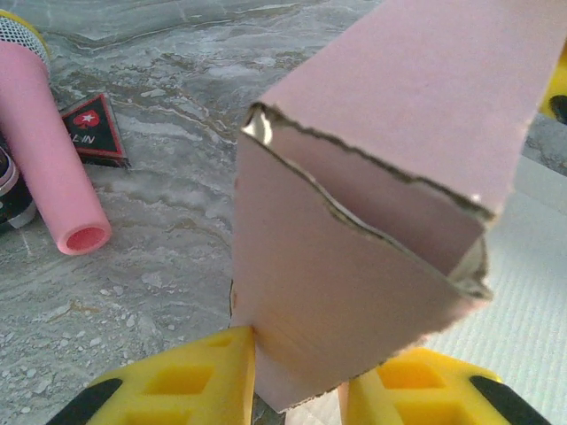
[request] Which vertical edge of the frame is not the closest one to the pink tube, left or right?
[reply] Right
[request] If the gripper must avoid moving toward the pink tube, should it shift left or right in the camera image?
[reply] Right
